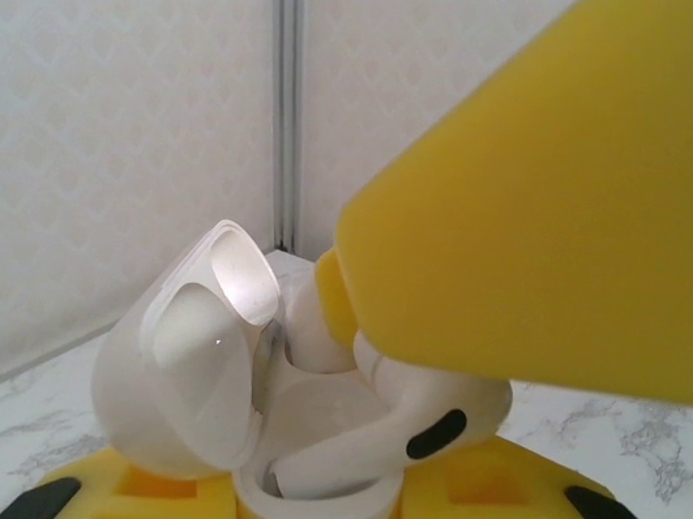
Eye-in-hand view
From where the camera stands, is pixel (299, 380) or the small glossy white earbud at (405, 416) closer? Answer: The small glossy white earbud at (405, 416)
